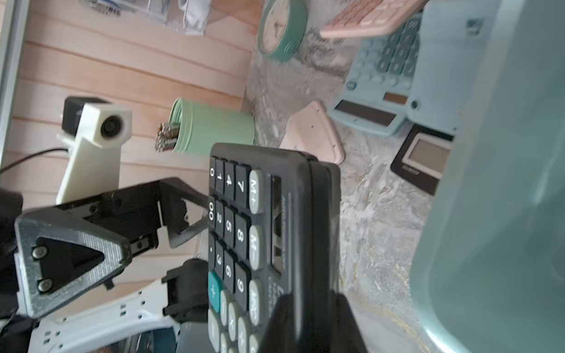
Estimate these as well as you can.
* **depth reading for the spot at pixel (345, 66):** 45.4 centimetres
* **measured depth of the spot at pixel (78, 226):** 21.7 centimetres
* **the spot at pixel (539, 121) observed depth:** 16.9 centimetres
* **closer: the spot at pixel (492, 179) or the spot at pixel (320, 96):** the spot at pixel (492, 179)
